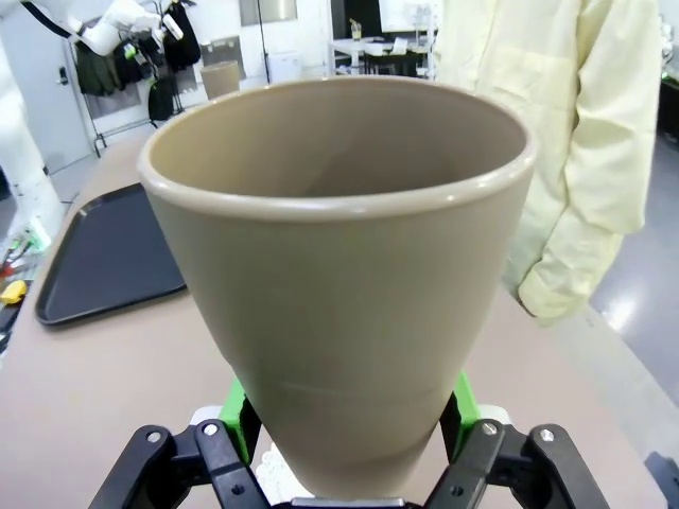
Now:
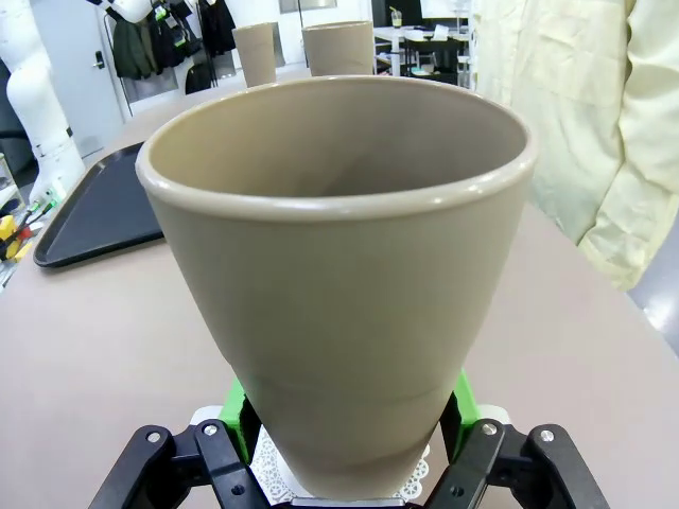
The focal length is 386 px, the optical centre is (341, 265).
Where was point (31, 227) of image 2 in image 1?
[12, 265]
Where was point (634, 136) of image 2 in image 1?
[578, 183]
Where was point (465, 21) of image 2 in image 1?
[424, 33]
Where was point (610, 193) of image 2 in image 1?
[555, 232]
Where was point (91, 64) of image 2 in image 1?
[55, 80]
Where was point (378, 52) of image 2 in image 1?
[337, 65]
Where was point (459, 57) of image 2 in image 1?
[418, 69]
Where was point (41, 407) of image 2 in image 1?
[75, 461]
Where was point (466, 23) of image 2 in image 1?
[425, 35]
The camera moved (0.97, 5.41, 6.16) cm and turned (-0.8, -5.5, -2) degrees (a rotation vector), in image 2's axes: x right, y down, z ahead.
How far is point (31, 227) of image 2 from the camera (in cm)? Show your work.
Match in image 1: (12, 265)
Lens distortion: too large to triangulate
Depth by eye: about 70.8 cm
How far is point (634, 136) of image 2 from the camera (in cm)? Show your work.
Match in image 1: (578, 183)
Lens distortion: too large to triangulate
Depth by eye: about 37.1 cm
